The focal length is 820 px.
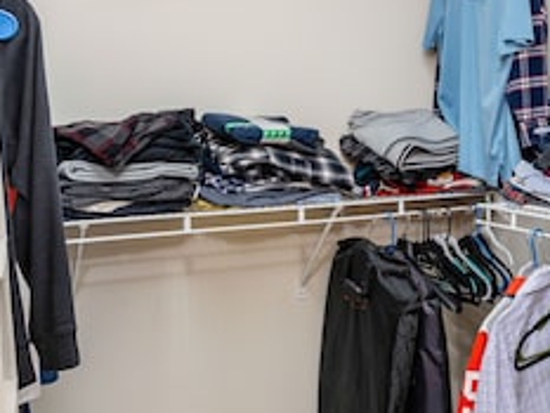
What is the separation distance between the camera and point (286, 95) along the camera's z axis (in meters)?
2.66

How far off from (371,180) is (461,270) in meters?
0.40

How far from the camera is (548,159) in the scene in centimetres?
197

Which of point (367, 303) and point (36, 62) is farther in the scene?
point (367, 303)

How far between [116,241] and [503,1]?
1.32m

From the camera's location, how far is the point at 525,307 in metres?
2.01

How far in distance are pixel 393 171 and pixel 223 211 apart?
1.72 feet

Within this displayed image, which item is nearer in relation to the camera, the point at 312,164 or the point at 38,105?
the point at 38,105

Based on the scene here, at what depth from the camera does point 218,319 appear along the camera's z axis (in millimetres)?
2658

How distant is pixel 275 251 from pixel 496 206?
2.53ft

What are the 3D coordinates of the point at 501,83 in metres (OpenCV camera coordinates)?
(0.65, -0.35, 2.29)

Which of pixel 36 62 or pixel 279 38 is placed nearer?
pixel 36 62

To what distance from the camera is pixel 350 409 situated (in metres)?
2.49

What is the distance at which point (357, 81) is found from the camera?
273 centimetres

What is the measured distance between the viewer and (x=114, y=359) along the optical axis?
2.57 metres

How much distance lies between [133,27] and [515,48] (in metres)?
1.12

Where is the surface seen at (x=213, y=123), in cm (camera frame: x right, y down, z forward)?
(-17, -24, 246)

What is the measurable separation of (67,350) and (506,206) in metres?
1.11

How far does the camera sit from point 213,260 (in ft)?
8.61

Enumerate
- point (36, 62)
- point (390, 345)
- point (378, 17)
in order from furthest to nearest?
point (378, 17) → point (390, 345) → point (36, 62)

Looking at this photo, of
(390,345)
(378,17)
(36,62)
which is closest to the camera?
(36,62)

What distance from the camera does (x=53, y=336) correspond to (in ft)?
6.48

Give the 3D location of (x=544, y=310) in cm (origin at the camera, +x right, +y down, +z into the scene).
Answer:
(68, 27, 205)
